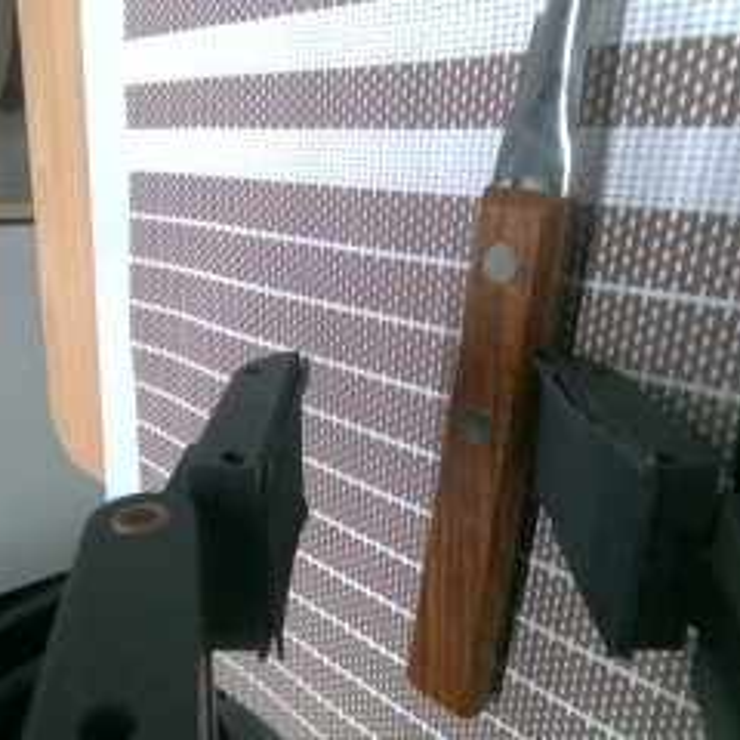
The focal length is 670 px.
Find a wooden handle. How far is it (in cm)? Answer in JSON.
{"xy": [510, 285], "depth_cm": 9.1}
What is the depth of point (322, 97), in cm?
13.6
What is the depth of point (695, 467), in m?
0.07
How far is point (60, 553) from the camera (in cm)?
126.8
